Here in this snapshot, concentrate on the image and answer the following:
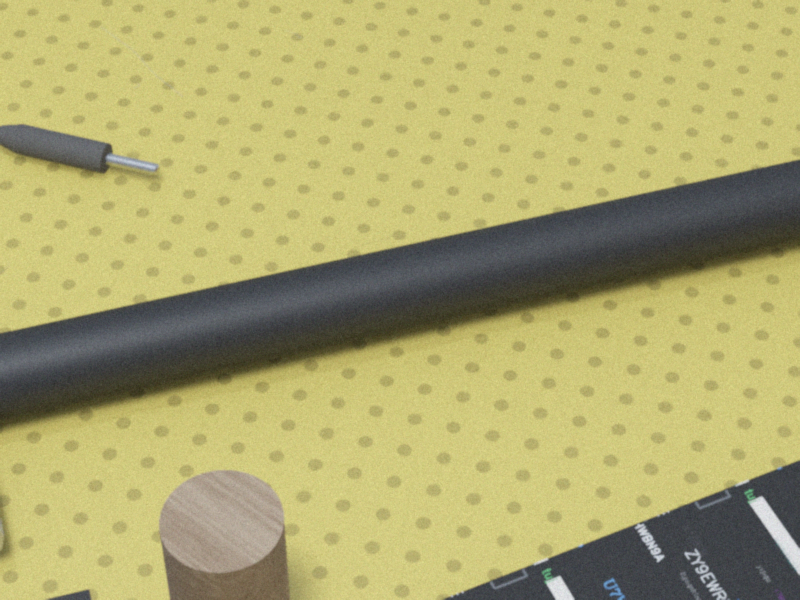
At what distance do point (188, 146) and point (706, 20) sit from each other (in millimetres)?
187

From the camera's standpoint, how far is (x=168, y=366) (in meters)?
0.59

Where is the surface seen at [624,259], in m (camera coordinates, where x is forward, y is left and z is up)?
(0.612, -0.067, 0.012)

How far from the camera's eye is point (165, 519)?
1.649 feet

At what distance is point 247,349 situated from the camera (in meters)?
0.59

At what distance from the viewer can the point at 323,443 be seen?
1.928 feet

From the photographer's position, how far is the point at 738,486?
0.56m

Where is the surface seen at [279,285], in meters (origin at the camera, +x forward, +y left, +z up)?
(0.594, 0.035, 0.004)

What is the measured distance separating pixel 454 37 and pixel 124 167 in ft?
0.42

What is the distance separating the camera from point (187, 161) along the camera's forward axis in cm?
66.3

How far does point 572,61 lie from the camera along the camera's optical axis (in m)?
0.69

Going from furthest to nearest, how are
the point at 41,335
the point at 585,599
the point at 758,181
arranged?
the point at 758,181 → the point at 41,335 → the point at 585,599

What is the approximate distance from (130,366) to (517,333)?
0.12 metres

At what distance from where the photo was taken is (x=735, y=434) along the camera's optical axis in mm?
590

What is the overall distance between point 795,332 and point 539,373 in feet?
0.26

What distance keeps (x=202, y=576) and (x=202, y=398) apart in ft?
0.36

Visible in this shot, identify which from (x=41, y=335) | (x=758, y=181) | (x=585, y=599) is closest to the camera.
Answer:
(x=585, y=599)

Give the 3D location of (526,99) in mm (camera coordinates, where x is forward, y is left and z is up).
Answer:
(683, -42, 67)

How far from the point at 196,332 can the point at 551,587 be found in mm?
129

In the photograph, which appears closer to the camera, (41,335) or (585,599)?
(585,599)

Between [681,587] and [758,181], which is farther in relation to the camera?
[758,181]

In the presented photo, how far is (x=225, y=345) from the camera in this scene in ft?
1.93
